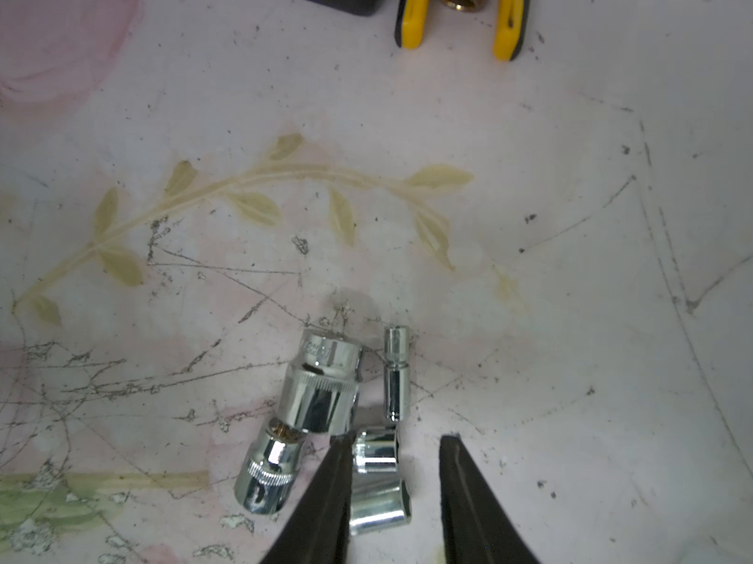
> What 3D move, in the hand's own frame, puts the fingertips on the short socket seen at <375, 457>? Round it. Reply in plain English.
It needs 1 cm left, 3 cm down and 2 cm forward.
